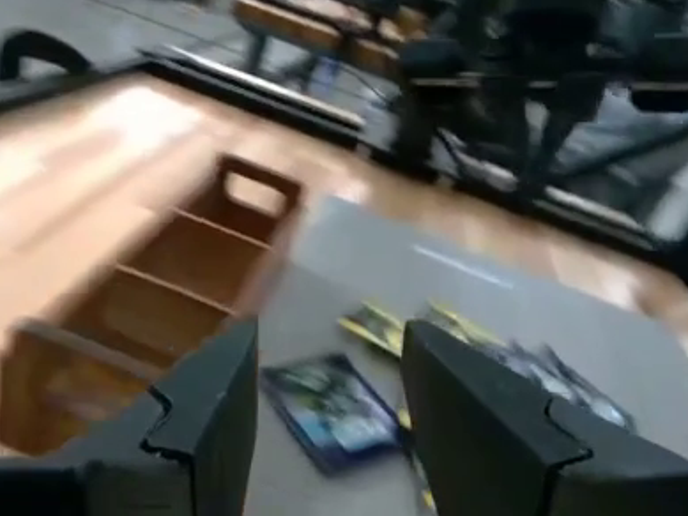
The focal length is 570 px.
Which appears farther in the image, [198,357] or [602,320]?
[602,320]

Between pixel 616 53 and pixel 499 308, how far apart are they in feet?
0.68

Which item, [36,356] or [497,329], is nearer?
[36,356]

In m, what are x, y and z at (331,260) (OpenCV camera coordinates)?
(-0.011, 0.002, 0.453)

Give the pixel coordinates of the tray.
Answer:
[163,280]

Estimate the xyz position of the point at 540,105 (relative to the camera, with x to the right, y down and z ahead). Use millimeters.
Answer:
(125, -98, 377)

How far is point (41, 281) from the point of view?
1.054 feet

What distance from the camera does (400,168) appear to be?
0.70m

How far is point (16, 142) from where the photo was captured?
44.4cm

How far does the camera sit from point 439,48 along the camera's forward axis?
39.1cm

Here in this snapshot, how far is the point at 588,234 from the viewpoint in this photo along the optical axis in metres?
0.71

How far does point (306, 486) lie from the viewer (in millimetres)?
270

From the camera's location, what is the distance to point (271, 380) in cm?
31.9

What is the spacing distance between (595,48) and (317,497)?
302 millimetres

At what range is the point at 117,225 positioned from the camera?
39.7 cm

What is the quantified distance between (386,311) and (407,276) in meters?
0.06

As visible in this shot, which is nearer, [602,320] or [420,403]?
[420,403]

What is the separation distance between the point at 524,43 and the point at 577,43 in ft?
0.10
